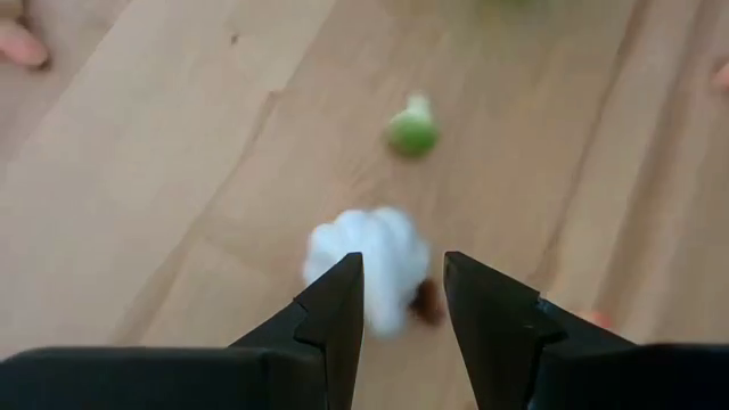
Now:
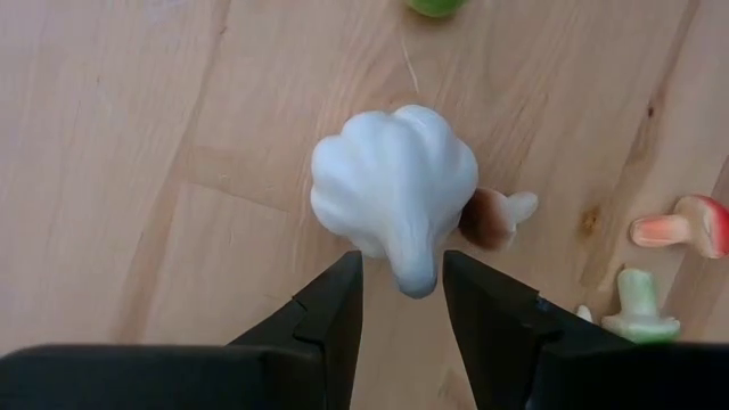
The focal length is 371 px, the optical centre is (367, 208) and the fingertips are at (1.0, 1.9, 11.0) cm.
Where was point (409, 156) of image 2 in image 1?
[384, 243]
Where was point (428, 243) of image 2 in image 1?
[395, 306]
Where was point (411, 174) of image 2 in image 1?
[385, 256]
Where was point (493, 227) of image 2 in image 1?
[437, 307]
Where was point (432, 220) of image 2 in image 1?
[397, 289]
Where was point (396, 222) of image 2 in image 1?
[372, 289]
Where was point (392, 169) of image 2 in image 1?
[371, 251]
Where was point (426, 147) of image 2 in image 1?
[397, 238]
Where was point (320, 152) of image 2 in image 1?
[316, 233]
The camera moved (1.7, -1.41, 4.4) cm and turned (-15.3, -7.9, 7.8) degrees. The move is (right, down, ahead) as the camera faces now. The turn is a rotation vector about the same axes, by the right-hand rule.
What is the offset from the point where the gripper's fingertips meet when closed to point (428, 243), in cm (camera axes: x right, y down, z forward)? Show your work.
Same point in image 1: (395, 306)
Lens distortion: small
Without the rotation = (395, 306) rotated by (15.3, 7.9, -7.8) degrees = (452, 198)
Shift in y = 198 − 243 = -45 px
Pixels from centre = 198 − 208 = -10 px
Depth = (focal length × move down − pixels from centre × move ahead) / shift = (371 × (-1.41) − (-10) × 4.4) / (-45) = (-523.11 − (-44)) / (-45) = -479.11 / (-45) = 10.6 cm
Right of the camera = (x − centre x) × depth / focal length = (428 − 367) × 10.6 / 371 = 1.7 cm
Down from the camera = (y − centre y) × depth / focal length = (243 − 208) × 10.6 / 371 = 1.0 cm
From the fingertips = (right, down, depth) − fingertips = (1.7, 1.0, 10.6) − (1.0, 1.9, 11.0) = (0.7, -0.9, -0.4) cm
Between the fingers? yes
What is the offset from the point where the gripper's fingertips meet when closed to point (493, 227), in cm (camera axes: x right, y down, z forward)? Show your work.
Same point in image 1: (437, 307)
Lens distortion: small
Without the rotation = (437, 307) rotated by (15.3, 7.9, -7.8) degrees = (495, 194)
Shift in y = 194 − 227 = -33 px
Pixels from centre = 194 − 208 = -14 px
Depth = (focal length × move down − pixels from centre × move ahead) / shift = (371 × (-1.41) − (-14) × 4.4) / (-33) = (-523.11 − (-61.6)) / (-33) = -461.51 / (-33) = 14.0 cm
Right of the camera = (x − centre x) × depth / focal length = (493 − 367) × 14.0 / 371 = 4.8 cm
Down from the camera = (y − centre y) × depth / focal length = (227 − 208) × 14.0 / 371 = 0.7 cm
From the fingertips = (right, down, depth) − fingertips = (4.8, 0.7, 14.0) − (1.0, 1.9, 11.0) = (3.8, -1.2, 3.0) cm
Between the fingers? no
